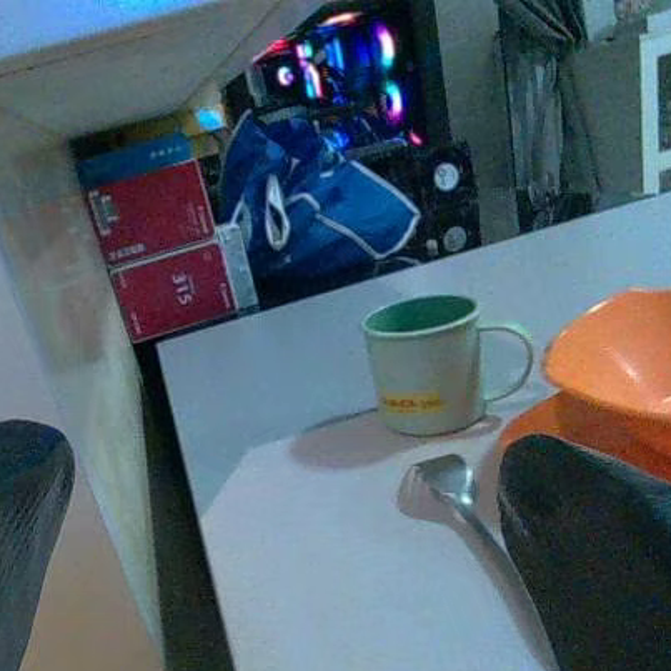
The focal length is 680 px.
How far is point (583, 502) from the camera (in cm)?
8.1
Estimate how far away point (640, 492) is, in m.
0.074
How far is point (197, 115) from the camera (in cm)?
100.9
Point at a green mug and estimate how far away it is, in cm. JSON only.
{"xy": [427, 362], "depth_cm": 45.5}
